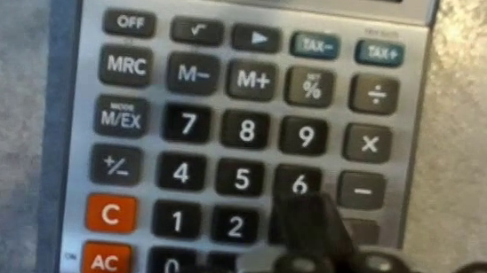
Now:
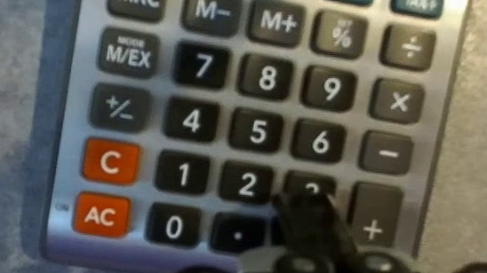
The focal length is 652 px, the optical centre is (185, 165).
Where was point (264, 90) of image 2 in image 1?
[245, 141]
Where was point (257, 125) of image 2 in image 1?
[240, 173]
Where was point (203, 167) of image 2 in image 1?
[194, 213]
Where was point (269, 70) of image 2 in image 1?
[248, 123]
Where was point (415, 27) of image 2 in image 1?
[379, 75]
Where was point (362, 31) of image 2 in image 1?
[330, 82]
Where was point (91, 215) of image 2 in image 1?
[97, 262]
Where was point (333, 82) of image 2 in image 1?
[307, 130]
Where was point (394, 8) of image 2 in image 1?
[358, 60]
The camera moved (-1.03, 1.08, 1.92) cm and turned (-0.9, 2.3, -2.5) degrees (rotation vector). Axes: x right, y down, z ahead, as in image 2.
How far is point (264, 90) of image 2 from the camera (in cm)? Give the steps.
In image 1: (245, 141)
Lens distortion: small
With the camera's turn undone = (245, 141) rotated by (0.9, -2.3, 2.5) degrees = (220, 133)
Parallax in x = 220 - 264 = -44 px
Pixels from centre = 220 - 185 = 35 px
Depth = (focal length * move right - pixels from centre * move ahead) / parallax = (652 * (-1.03) - 35 * 1.92) / (-44) = (-671.56 - 67.2) / (-44) = -738.76 / (-44) = 16.8 cm
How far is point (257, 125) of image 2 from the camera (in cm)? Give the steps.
In image 1: (240, 173)
Lens distortion: small
With the camera's turn undone = (240, 173) rotated by (0.9, -2.3, 2.5) degrees = (214, 165)
Parallax in x = 214 - 257 = -43 px
Pixels from centre = 214 - 185 = 29 px
Depth = (focal length * move right - pixels from centre * move ahead) / parallax = (652 * (-1.03) - 29 * 1.92) / (-43) = (-671.56 - 55.68) / (-43) = -727.24 / (-43) = 16.9 cm
